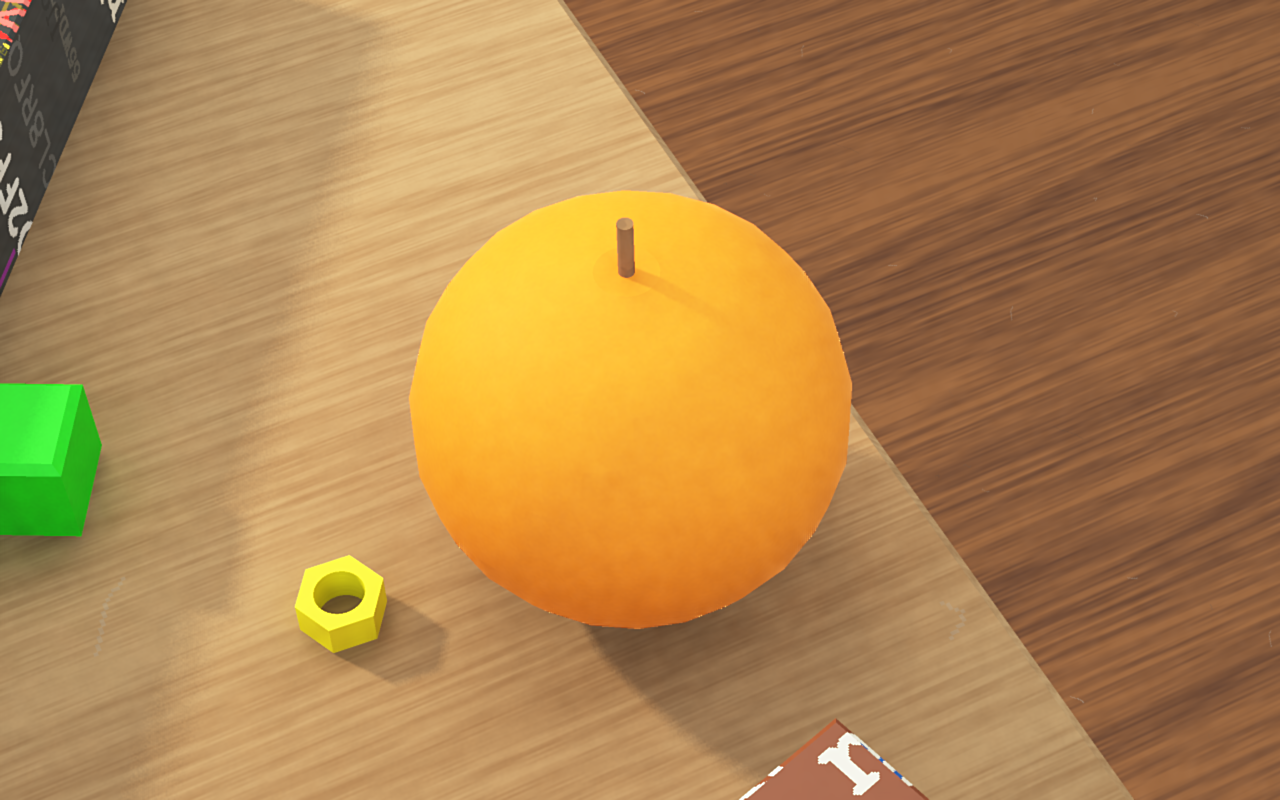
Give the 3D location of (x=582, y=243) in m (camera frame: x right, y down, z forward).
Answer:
(-0.009, -0.023, 0.348)

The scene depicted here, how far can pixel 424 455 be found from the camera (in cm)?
35.6

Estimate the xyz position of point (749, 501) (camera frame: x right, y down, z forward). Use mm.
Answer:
(16, 15, 341)

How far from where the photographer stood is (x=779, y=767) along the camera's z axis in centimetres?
28.4

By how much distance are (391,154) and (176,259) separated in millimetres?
46

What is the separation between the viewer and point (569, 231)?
1.151ft

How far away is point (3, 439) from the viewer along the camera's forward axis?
0.382m

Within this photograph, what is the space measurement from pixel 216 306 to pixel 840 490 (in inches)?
4.68

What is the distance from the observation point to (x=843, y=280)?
133.7 centimetres

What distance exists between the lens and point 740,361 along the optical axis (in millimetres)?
339

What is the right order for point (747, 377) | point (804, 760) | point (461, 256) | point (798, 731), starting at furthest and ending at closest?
1. point (461, 256)
2. point (798, 731)
3. point (747, 377)
4. point (804, 760)

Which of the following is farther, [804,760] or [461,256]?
[461,256]

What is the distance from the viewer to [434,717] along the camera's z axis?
0.370m

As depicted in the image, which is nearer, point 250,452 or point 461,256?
point 250,452

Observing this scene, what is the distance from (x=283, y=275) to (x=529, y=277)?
98 mm

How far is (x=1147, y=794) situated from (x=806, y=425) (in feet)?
2.722

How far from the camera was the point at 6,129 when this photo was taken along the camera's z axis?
42.2cm
